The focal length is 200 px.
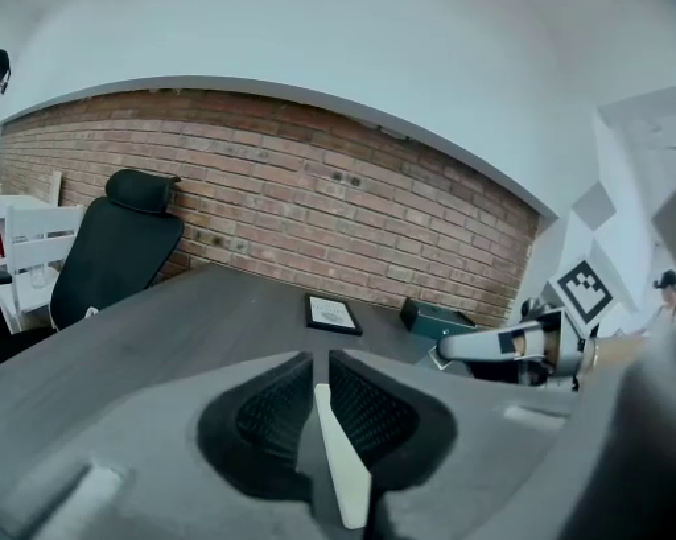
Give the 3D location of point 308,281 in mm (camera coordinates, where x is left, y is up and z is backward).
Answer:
(115, -47, -764)

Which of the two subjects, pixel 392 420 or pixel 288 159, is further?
pixel 288 159

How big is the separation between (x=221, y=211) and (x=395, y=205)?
67.0 centimetres

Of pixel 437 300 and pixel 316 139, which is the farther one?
pixel 437 300

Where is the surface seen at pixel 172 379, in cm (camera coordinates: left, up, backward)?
(22.9, -16.0, -21.1)

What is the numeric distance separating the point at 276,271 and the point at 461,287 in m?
0.82

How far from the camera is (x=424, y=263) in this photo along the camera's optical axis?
0.81 metres

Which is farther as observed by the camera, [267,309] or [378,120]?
[378,120]

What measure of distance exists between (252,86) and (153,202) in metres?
0.53

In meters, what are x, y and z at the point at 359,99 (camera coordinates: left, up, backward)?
(-0.077, 0.534, -0.504)

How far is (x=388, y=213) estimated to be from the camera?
0.74 meters

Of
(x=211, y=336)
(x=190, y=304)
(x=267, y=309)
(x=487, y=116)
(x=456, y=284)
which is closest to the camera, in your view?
(x=211, y=336)

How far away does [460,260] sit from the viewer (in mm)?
828

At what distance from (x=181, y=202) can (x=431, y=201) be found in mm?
1005

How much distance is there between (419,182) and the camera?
2.384ft

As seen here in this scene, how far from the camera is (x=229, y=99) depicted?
0.55 meters

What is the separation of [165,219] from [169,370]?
20.98 inches

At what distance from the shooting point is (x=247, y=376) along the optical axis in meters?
0.07

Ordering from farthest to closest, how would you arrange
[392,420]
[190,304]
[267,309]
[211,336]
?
[267,309] → [190,304] → [211,336] → [392,420]

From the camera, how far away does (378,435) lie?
72 millimetres

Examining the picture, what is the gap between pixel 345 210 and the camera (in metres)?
0.72

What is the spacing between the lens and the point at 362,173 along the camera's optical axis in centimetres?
69.3

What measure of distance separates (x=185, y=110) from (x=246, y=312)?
0.85m
